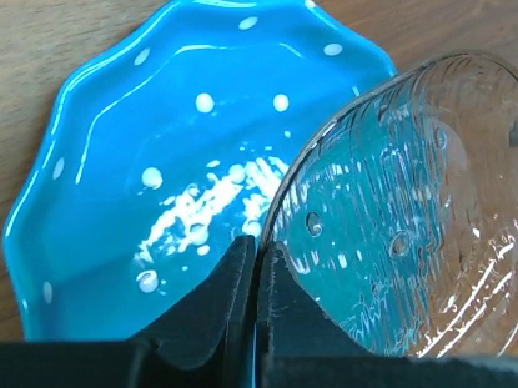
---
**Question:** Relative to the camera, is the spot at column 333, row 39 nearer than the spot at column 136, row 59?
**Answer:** Nope

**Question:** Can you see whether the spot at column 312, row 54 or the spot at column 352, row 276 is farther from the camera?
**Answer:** The spot at column 312, row 54

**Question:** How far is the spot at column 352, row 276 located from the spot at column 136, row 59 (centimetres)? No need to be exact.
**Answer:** 11 cm

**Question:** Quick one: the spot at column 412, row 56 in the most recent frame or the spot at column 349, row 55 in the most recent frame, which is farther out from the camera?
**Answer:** The spot at column 412, row 56 in the most recent frame

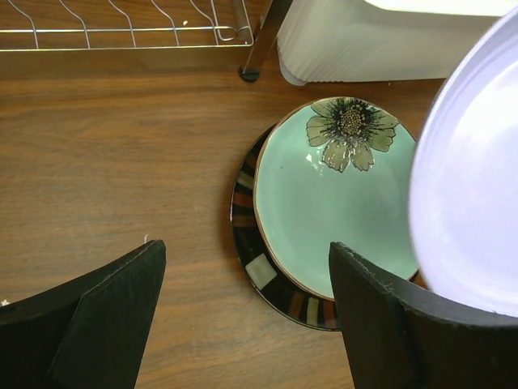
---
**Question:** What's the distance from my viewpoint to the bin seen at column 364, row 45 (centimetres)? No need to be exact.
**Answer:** 28 cm

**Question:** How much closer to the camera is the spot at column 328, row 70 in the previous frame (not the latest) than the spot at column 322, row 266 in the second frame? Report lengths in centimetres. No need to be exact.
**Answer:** 7 cm

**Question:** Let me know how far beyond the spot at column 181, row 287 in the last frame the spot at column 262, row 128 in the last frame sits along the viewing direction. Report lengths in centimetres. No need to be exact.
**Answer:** 5 cm

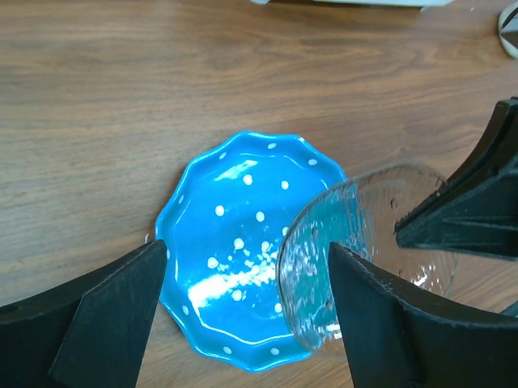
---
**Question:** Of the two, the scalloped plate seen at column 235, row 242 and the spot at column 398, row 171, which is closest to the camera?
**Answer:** The spot at column 398, row 171

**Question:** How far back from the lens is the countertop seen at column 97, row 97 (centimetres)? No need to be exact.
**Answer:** 23 cm

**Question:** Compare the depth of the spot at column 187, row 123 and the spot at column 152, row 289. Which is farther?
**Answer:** The spot at column 187, row 123

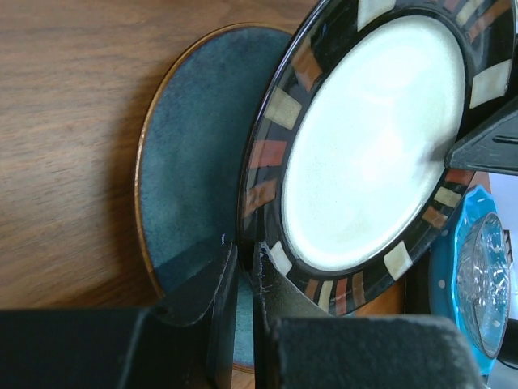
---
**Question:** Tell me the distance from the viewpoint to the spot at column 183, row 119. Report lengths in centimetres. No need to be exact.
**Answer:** 15 cm

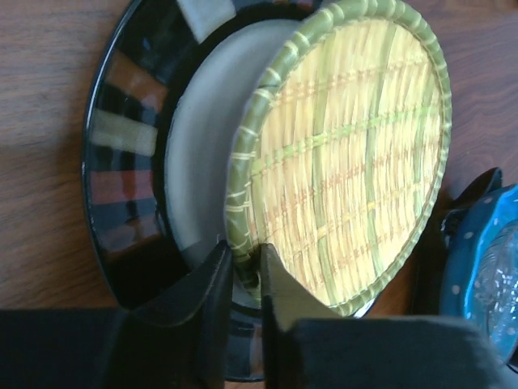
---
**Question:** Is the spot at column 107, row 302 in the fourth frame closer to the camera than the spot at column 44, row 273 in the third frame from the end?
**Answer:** Yep

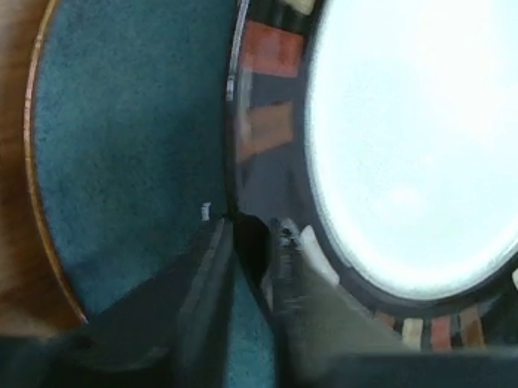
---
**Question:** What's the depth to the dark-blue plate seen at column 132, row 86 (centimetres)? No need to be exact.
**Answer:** 19 cm

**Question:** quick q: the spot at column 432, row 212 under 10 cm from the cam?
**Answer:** Nope

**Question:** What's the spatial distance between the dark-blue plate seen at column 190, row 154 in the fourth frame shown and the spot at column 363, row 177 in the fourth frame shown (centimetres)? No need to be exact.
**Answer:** 11 cm

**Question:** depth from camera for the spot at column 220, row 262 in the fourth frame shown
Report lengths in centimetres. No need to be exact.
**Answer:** 12 cm

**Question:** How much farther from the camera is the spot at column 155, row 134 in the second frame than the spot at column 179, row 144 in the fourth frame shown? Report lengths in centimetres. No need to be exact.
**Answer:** 16 cm

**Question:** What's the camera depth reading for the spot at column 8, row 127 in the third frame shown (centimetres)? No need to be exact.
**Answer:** 21 cm

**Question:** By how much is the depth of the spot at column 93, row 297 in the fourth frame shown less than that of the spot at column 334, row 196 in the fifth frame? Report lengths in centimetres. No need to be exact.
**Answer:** 3 cm

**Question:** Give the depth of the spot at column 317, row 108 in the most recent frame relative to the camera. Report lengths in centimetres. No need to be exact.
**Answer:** 16 cm

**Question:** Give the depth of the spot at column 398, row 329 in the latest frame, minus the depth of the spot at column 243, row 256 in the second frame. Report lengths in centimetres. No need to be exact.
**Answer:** -8 cm

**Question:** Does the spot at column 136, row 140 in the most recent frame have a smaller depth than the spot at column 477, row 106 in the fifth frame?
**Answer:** Yep

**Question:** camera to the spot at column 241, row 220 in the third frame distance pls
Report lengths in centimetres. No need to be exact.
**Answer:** 26 cm

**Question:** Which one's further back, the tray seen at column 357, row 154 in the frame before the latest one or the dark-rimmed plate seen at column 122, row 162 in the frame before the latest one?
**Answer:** The tray

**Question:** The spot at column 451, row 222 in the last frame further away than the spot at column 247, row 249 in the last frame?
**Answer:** Yep

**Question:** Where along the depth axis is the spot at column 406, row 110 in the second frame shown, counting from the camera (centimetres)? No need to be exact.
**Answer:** 42 cm

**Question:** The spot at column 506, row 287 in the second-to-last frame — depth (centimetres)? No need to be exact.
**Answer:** 34 cm

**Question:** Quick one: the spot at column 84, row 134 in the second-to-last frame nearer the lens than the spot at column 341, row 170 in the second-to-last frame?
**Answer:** Yep

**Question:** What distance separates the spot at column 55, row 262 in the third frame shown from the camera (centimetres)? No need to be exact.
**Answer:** 21 cm

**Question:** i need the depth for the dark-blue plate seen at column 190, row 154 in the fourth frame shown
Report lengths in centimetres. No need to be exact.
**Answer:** 16 cm

